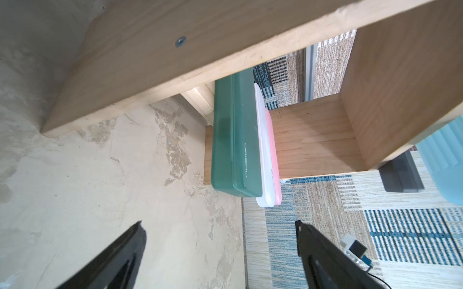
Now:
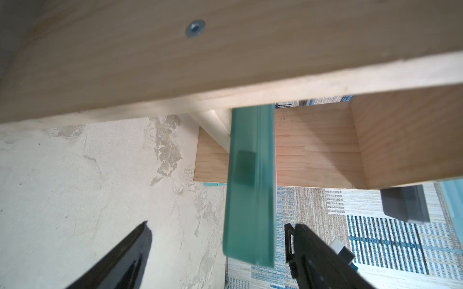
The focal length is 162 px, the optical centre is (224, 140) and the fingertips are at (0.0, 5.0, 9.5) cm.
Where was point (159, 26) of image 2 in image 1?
[160, 45]
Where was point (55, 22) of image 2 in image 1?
[91, 56]
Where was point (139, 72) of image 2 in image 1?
[149, 72]
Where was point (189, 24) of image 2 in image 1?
[177, 40]
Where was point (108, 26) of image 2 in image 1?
[127, 51]
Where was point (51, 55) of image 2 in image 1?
[91, 76]
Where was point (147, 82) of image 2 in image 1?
[154, 76]
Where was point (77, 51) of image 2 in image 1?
[108, 70]
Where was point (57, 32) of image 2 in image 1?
[94, 62]
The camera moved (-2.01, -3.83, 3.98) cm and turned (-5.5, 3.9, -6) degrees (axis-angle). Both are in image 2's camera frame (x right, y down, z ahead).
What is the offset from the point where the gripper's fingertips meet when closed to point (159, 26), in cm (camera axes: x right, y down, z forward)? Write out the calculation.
In image 1: (160, 45)
Lens distortion: small, but non-square pixels can throw off triangulation
Depth ≈ 8.7 cm
Right of the camera ≈ -3.4 cm
Down from the camera ≈ -5.7 cm
From the fingertips = (right, down, depth) - fingertips = (-3.4, -5.7, 8.7) - (0.0, 5.0, 9.5) = (-3.4, -10.7, -0.8) cm
Between the fingers? no
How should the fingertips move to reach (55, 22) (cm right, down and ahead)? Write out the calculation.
In image 1: (91, 56)
Lens distortion: small
With the camera's turn undone = (91, 56) rotated by (5.5, -3.9, 6) degrees = (74, 13)
Parallax in x = 74 - 55 = 19 px
Pixels from centre = 74 - 224 = -150 px
Depth = (focal length × move right - pixels from centre × move ahead) / parallax = (162 × (-2.01) - (-150) × 3.98) / 19 = (-325.62 - (-597)) / 19 = 271.38 / 19 = 14.3 cm
Right of the camera ≈ -15.0 cm
Down from the camera ≈ -9.8 cm
From the fingertips = (right, down, depth) - fingertips = (-15.0, -9.8, 14.3) - (0.0, 5.0, 9.5) = (-15.0, -14.8, 4.8) cm
Between the fingers? no
